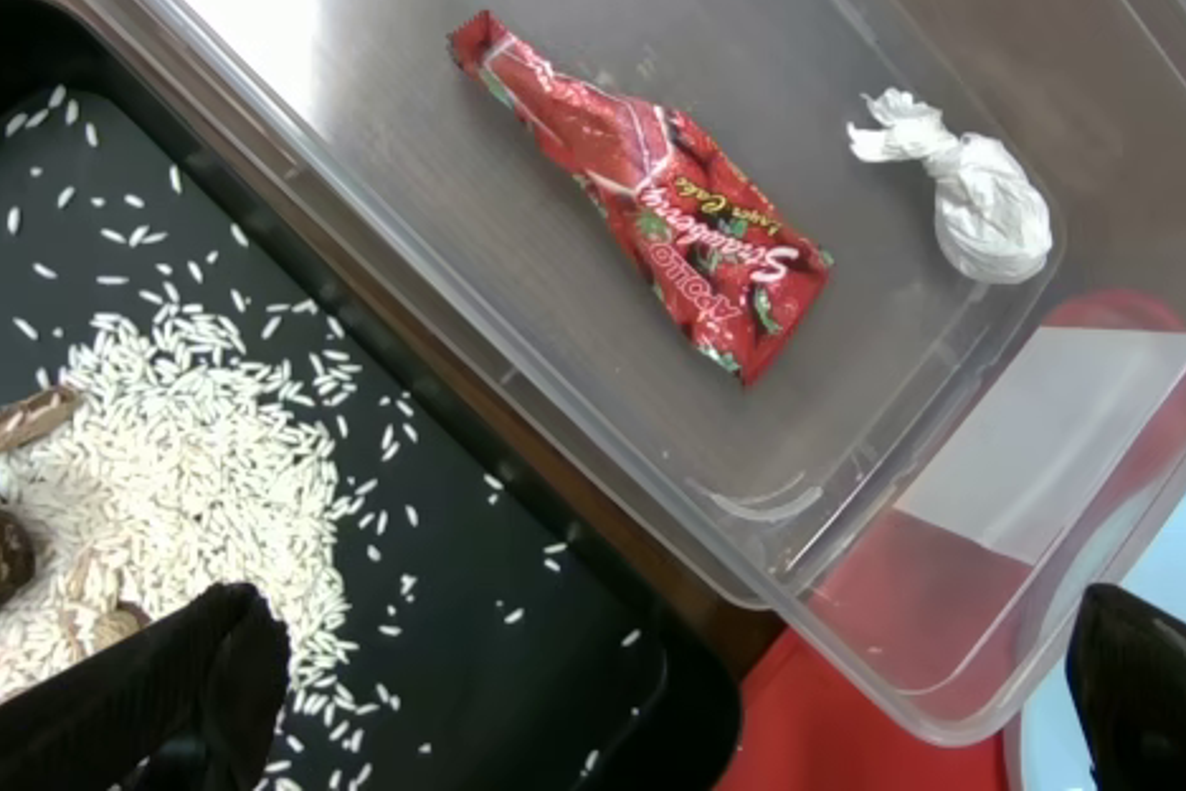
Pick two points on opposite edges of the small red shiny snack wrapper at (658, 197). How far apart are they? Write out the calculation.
Actual span: about 13.5 cm
Opposite edges: (477, 16), (792, 331)
Span in the image = sqrt((792 - 477)^2 + (331 - 16)^2) = 445 px
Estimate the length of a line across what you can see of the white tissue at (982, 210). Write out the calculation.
Actual span: about 7.9 cm
Opposite edges: (882, 96), (1037, 273)
Span in the image = sqrt((1037 - 882)^2 + (273 - 96)^2) = 235 px
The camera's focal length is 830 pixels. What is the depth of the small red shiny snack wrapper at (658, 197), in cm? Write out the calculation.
Depth = focal length * actual span / span in the image = 830 * 13.5 / 445 = 25.2 cm
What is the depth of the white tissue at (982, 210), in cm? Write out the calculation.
Depth = focal length * actual span / span in the image = 830 * 7.9 / 235 = 27.9 cm
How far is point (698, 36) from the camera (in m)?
0.271
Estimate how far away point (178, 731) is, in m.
0.078
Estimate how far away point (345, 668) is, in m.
0.232
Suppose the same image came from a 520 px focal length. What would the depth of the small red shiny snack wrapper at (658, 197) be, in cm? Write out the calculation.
Depth = focal length * actual span / span in the image = 520 * 13.5 / 445 = 15.8 cm
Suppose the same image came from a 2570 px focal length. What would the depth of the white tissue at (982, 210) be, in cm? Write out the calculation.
Depth = focal length * actual span / span in the image = 2570 * 7.9 / 235 = 86.4 cm
